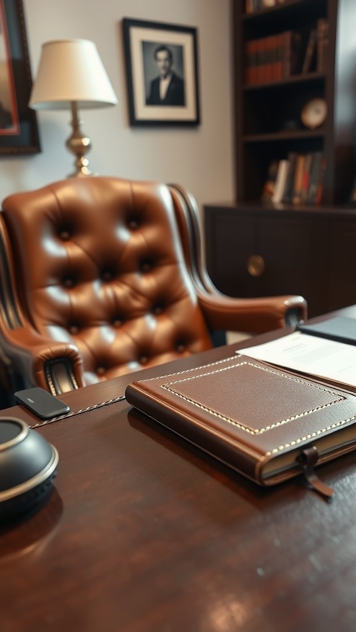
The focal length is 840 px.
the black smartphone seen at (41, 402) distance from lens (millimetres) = 1258
